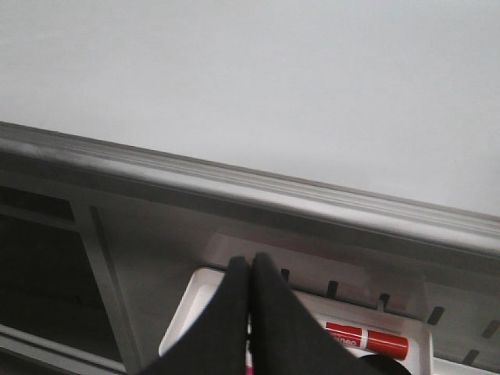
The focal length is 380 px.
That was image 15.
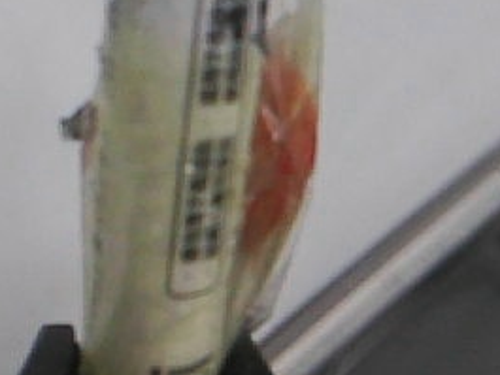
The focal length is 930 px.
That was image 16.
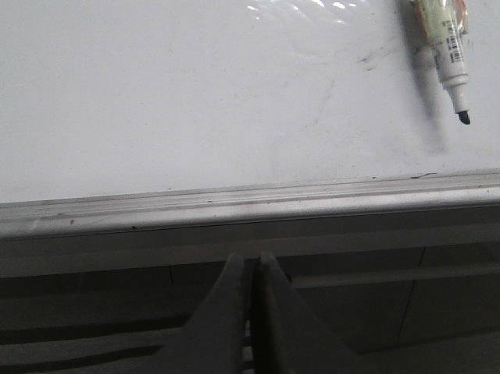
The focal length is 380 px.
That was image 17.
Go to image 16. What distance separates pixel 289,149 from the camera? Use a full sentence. Pixel 289,149 sits 9.9cm from the camera.
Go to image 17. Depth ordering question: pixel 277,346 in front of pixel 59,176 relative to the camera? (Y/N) Y.
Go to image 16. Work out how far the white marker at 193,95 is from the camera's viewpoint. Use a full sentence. From where the picture was taken, the white marker at 193,95 is about 7.1cm away.
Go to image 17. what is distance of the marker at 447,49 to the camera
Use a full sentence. The marker at 447,49 sits 21.8cm from the camera.
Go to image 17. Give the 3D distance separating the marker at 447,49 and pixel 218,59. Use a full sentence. distance from the marker at 447,49 to pixel 218,59 is roughly 12.9cm
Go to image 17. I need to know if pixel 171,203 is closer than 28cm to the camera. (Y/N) Y.
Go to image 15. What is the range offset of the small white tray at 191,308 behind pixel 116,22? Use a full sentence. The difference in camera distance, the small white tray at 191,308 minus pixel 116,22, is 7.2cm.
